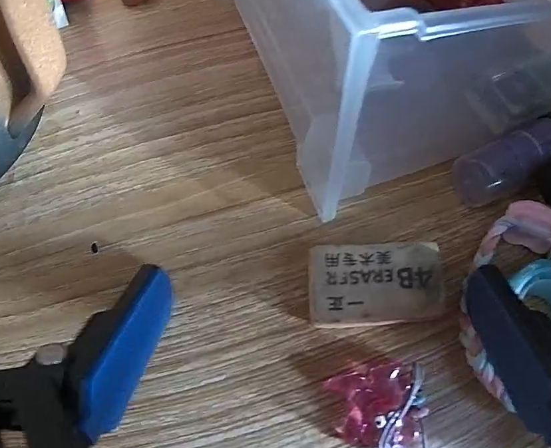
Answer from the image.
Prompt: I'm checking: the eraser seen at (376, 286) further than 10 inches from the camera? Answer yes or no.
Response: No

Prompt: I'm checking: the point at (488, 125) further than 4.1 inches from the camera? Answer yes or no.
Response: Yes

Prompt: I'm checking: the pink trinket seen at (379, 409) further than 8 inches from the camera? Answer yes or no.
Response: No

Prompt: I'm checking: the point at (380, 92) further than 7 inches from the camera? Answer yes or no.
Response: No

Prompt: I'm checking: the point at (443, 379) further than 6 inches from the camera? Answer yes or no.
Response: No

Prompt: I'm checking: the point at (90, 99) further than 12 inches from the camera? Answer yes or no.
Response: No

